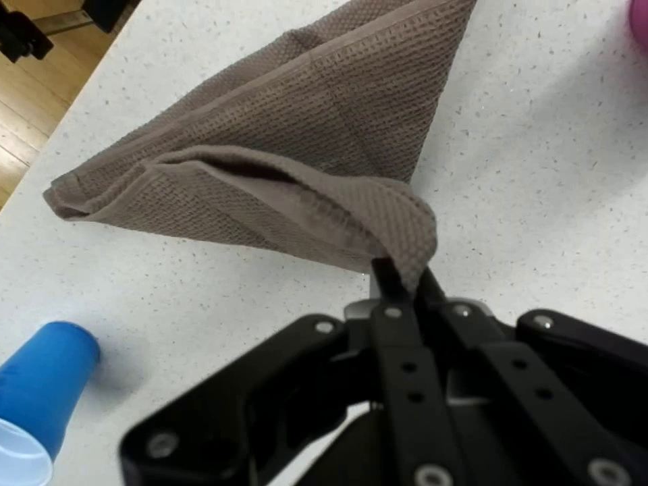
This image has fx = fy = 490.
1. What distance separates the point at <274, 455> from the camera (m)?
about 0.106 m
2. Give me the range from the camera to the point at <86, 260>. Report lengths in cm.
about 40.4 cm
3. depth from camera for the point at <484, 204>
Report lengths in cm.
about 36.1 cm
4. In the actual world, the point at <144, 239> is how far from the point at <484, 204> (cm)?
about 26.3 cm
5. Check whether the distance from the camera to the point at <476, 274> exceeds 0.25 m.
yep
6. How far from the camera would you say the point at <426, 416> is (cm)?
about 8.2 cm
